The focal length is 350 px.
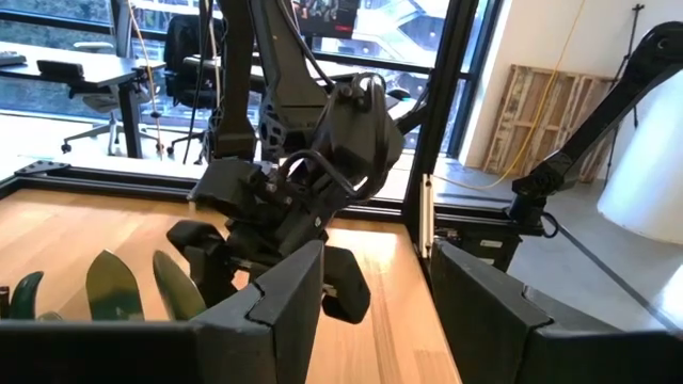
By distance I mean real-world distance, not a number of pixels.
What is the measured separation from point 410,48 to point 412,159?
113.45 inches

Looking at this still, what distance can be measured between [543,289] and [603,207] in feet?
5.293

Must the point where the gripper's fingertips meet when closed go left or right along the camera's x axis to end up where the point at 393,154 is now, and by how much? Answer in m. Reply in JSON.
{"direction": "right", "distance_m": 0.028}

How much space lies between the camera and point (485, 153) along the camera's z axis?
3.590 m

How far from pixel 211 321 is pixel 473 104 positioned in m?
3.818

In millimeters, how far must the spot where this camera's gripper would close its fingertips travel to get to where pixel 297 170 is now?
182

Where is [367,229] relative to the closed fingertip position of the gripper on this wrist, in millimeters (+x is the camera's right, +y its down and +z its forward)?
(34, 46, 553)

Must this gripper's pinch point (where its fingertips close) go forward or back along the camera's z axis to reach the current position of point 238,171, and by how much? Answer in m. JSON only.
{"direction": "forward", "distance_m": 0.141}

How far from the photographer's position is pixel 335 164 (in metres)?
0.271

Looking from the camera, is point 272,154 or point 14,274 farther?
point 14,274

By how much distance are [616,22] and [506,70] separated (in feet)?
3.367

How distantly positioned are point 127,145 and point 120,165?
5.814 ft

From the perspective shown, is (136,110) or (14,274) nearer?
(14,274)

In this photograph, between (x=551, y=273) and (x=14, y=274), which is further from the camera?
(x=551, y=273)

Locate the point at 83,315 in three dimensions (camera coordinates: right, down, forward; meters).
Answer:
(-0.313, 0.143, 0.410)

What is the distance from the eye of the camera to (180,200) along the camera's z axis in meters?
0.659

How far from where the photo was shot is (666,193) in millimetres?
2639

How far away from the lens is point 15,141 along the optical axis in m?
2.690

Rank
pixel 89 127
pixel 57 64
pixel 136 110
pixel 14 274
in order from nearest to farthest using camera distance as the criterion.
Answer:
pixel 14 274 → pixel 57 64 → pixel 136 110 → pixel 89 127

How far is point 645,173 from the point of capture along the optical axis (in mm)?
2738

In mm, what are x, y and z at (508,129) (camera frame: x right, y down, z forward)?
(1654, -668, 3476)

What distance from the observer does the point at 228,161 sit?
10.14 inches

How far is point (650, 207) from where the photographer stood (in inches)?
107.44

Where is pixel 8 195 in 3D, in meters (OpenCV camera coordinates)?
(-0.595, 0.000, 0.605)

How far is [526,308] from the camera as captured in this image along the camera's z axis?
64mm

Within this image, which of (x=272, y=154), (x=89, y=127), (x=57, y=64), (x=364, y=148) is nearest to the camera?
(x=364, y=148)

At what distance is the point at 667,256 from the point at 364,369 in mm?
3281
